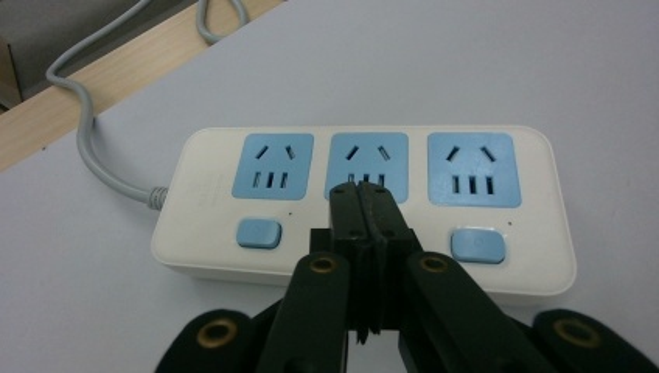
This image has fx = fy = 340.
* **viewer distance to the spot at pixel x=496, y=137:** 5.6 in
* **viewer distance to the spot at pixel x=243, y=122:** 8.2 in
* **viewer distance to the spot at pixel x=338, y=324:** 2.2 in
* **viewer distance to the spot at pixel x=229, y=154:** 6.3 in
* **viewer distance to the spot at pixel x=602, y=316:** 5.3 in
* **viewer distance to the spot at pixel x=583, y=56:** 7.7 in
